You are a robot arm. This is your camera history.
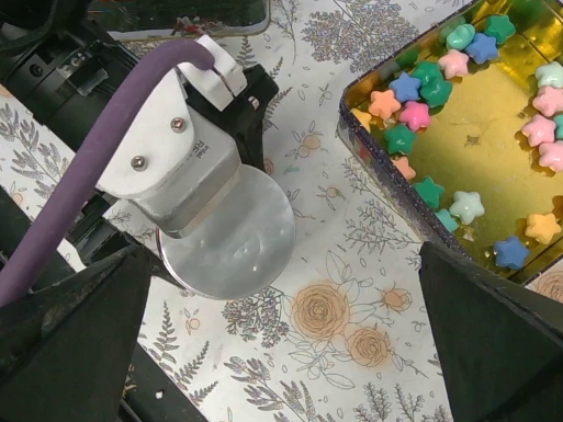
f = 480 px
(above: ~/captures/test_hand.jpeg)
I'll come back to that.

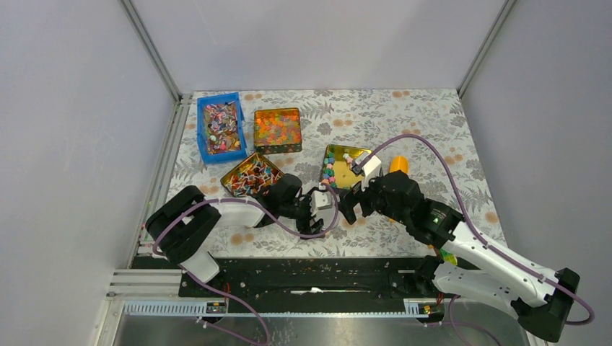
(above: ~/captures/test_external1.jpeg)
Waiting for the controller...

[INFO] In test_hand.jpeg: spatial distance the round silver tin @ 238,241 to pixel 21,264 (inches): 7.1
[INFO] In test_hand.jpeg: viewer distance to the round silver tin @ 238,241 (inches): 11.1
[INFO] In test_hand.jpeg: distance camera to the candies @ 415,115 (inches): 13.8
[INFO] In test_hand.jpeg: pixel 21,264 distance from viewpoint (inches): 4.1
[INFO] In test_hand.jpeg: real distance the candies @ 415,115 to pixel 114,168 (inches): 9.8
